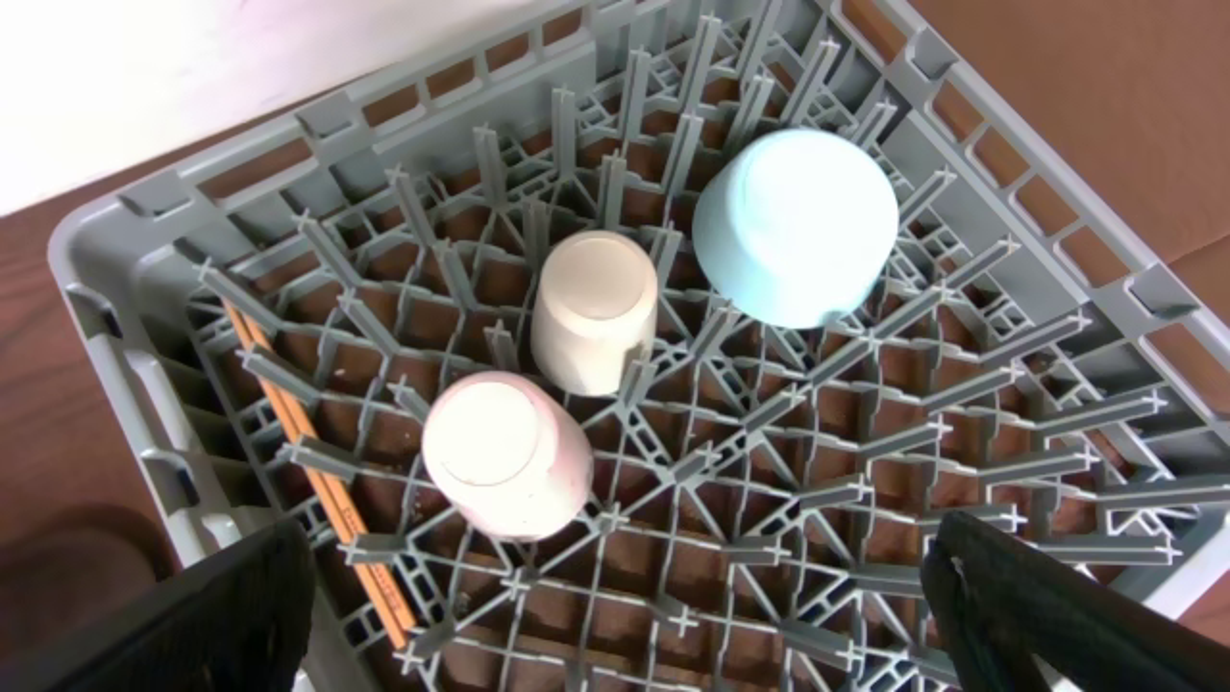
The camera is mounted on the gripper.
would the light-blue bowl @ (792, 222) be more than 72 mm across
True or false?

True

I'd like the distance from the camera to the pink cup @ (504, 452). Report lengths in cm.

Approx. 25.1 cm

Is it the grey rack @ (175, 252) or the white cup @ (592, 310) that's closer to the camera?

The white cup

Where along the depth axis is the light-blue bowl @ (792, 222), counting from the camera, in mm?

Approx. 334 mm

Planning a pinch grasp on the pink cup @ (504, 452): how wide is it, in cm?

Approx. 5.8 cm

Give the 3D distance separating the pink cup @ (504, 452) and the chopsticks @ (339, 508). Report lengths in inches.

Approx. 5.8 in

